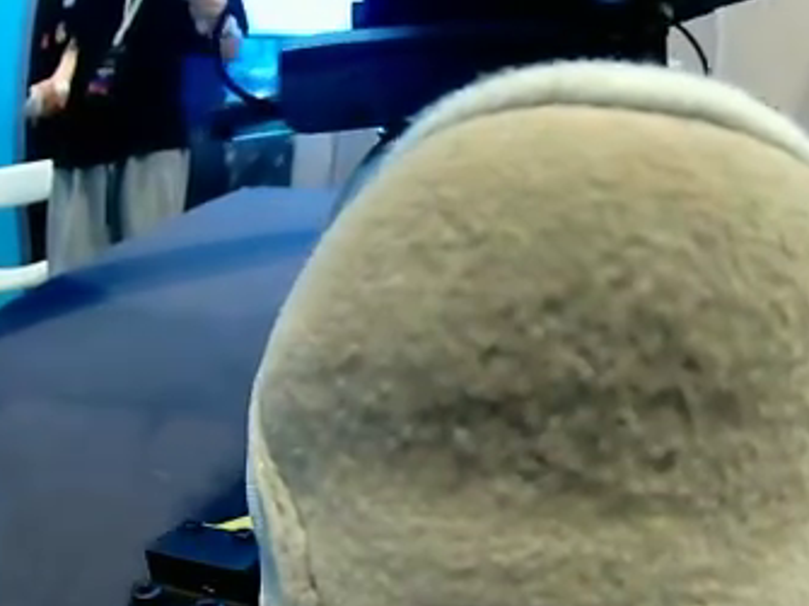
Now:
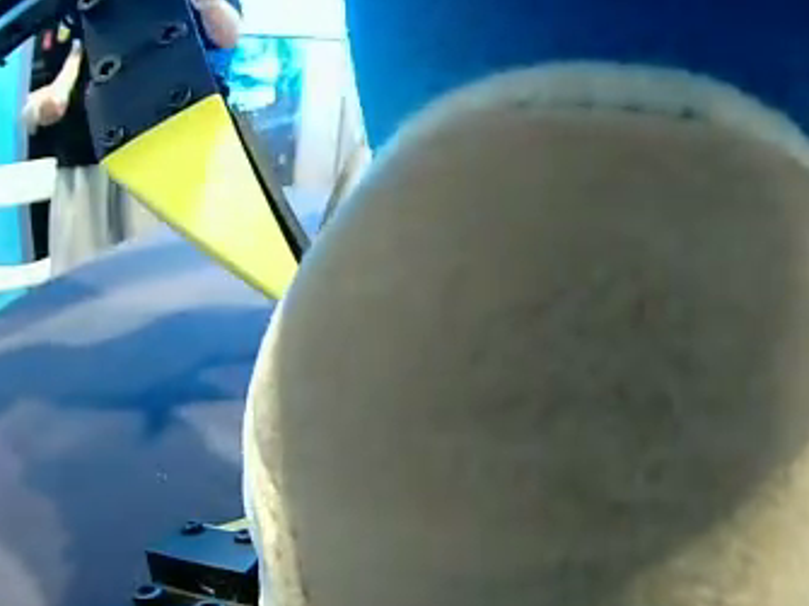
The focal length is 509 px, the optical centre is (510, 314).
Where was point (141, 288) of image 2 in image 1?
[139, 289]
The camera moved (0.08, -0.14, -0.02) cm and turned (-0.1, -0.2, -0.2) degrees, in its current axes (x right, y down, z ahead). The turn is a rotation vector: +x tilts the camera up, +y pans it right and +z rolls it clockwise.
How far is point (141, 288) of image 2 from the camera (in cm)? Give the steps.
In image 1: (139, 289)
Lens distortion: too large to triangulate
Depth by eye ≈ 30.2 cm
